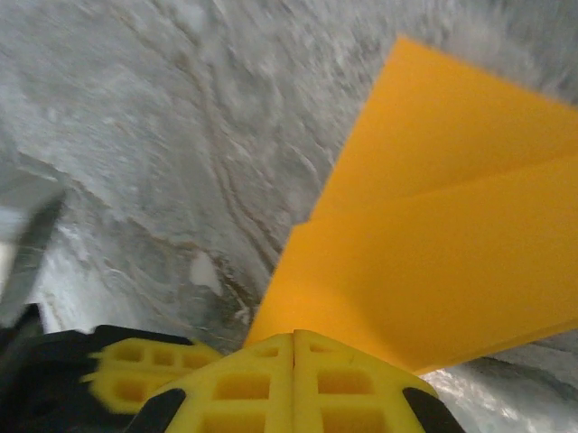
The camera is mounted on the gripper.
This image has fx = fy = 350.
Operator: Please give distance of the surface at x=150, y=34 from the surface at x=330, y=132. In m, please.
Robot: They're about 0.108 metres apart.
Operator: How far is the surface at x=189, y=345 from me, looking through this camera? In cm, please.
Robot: About 14.5 centimetres from the camera.
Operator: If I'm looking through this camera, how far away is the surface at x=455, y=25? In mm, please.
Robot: Depth: 84 millimetres.
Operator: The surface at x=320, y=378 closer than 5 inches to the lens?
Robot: Yes
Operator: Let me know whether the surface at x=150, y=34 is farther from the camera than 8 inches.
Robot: No
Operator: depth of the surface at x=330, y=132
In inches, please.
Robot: Its depth is about 4.3 inches.
